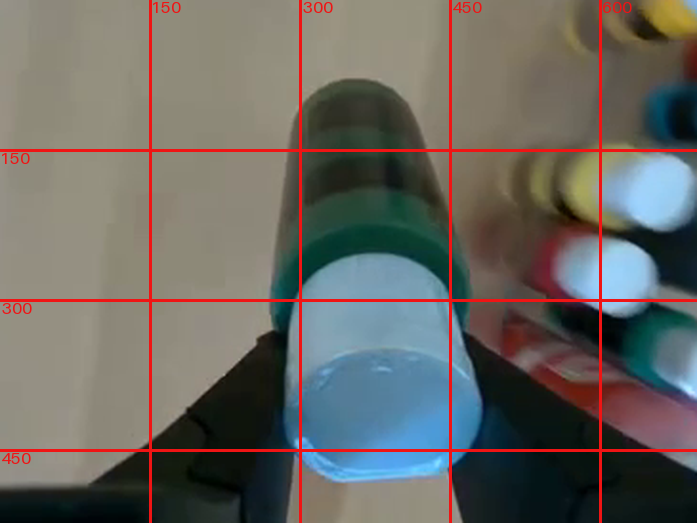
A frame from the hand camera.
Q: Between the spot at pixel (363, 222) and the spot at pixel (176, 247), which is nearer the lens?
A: the spot at pixel (363, 222)
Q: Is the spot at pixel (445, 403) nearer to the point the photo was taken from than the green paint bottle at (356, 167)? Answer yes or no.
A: yes
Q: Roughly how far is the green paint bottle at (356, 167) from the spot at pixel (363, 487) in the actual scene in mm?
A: roughly 270 mm
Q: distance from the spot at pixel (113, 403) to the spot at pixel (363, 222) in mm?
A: roughly 256 mm
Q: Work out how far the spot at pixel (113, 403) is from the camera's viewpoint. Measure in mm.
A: roughly 308 mm
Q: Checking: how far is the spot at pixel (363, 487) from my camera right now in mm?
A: roughly 343 mm
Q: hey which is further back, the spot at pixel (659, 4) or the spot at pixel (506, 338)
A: the spot at pixel (506, 338)
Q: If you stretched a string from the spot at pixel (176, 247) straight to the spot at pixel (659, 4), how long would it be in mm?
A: roughly 233 mm
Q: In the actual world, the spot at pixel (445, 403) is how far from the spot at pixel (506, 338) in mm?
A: roughly 224 mm
